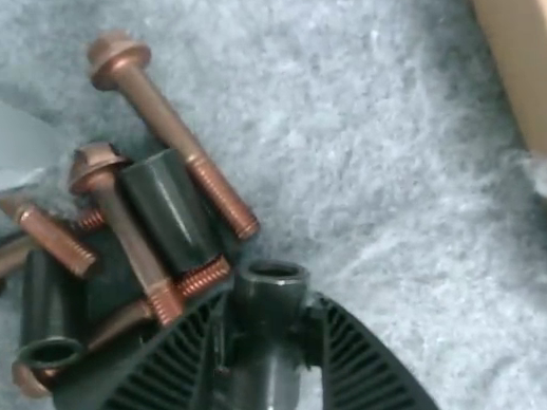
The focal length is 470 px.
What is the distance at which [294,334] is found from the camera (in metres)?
0.113

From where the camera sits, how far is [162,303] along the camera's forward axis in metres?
0.137

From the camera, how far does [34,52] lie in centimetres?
17.1

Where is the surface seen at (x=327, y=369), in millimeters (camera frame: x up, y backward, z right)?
(-33, -96, 11)

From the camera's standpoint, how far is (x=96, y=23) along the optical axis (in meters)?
0.167

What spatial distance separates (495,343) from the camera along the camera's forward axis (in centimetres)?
13.5

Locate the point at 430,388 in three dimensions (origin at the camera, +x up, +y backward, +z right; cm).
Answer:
(-5.4, -13.8, 4.6)

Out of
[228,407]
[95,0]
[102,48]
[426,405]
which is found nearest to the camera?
[426,405]

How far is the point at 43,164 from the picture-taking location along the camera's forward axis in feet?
0.442

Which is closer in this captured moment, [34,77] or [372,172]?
[372,172]

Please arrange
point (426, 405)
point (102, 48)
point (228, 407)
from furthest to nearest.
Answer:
point (102, 48) > point (228, 407) > point (426, 405)

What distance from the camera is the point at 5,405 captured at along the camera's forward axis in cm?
16.3

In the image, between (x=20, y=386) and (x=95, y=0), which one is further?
(x=95, y=0)

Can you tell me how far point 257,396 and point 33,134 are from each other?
90 mm

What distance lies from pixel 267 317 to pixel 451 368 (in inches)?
2.48

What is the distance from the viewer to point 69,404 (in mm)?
139

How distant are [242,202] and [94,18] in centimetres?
8.4

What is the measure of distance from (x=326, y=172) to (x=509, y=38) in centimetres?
6.1

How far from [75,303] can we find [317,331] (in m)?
0.076

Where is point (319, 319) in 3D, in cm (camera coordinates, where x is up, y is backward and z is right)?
(-2.7, -11.1, 1.1)

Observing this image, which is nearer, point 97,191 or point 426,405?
point 426,405

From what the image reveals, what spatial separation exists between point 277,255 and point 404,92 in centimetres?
6.4

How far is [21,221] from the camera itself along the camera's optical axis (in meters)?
0.142
